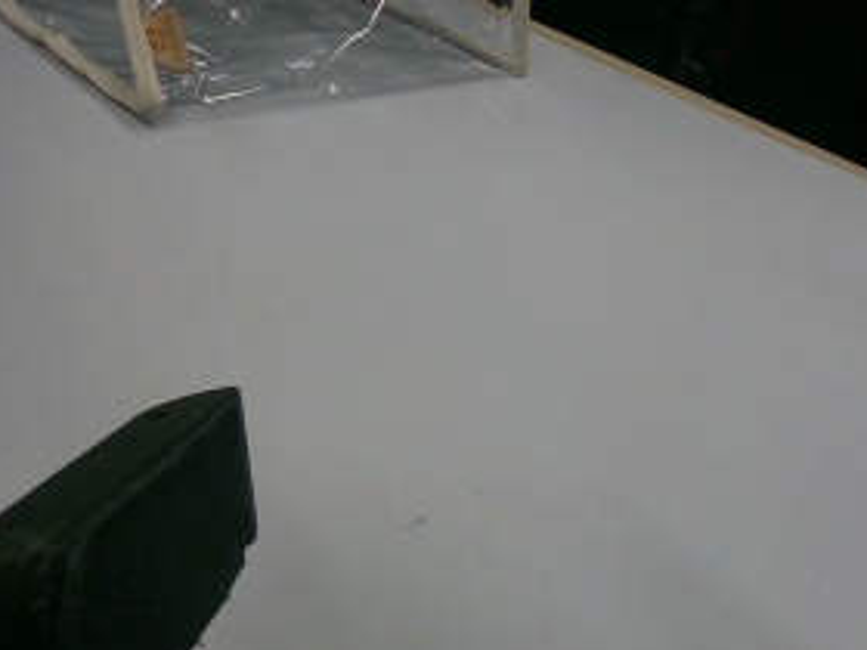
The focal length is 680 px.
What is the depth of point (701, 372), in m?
0.236
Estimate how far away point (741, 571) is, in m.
0.175
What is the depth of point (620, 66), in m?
0.514
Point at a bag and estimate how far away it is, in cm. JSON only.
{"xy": [283, 41], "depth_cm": 40.9}
